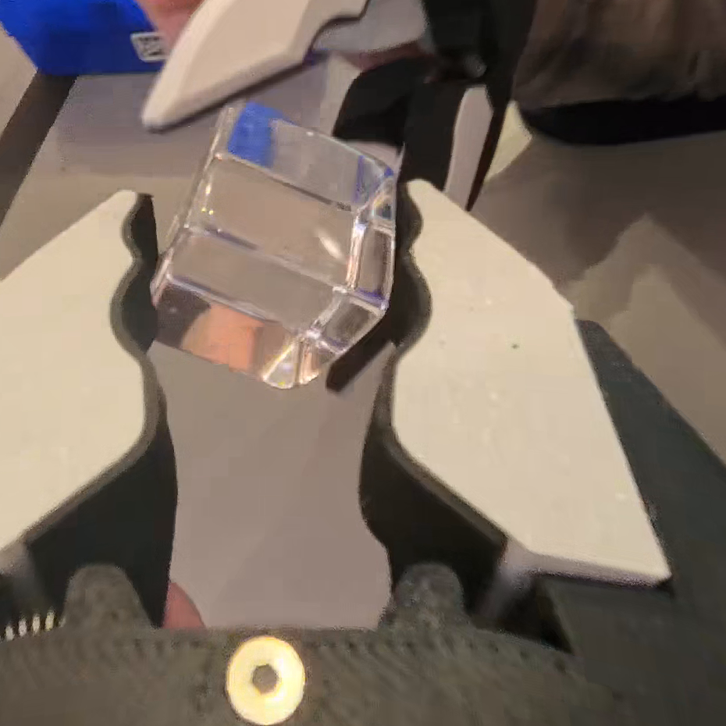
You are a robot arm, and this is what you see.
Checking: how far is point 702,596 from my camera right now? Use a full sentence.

In this image, the depth of point 702,596 is roughly 69 mm.

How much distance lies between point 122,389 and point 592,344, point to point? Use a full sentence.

The segment joining point 122,389 and point 592,344 has a length of 63 mm.

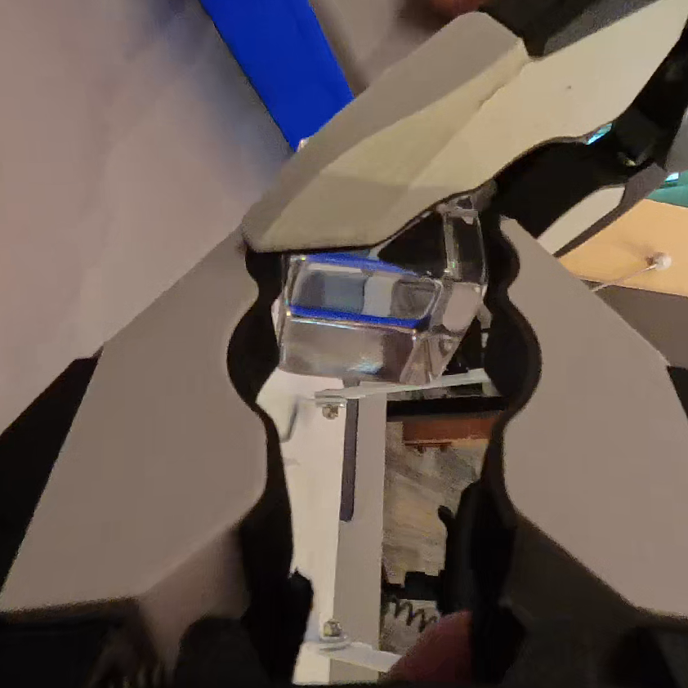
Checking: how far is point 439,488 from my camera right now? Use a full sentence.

In this image, the depth of point 439,488 is roughly 3277 mm.

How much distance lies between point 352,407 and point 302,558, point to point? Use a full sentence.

The segment joining point 352,407 and point 302,558 has a length of 141 mm.

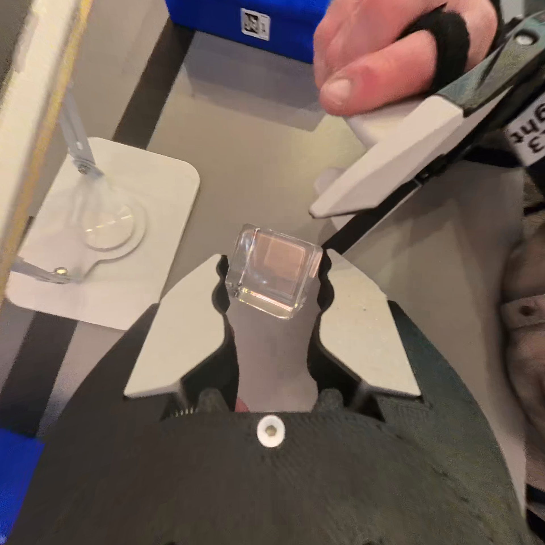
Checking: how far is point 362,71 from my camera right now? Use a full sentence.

In this image, the depth of point 362,71 is roughly 93 mm.

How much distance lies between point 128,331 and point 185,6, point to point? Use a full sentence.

The segment joining point 128,331 and point 185,6 has a length of 478 mm.

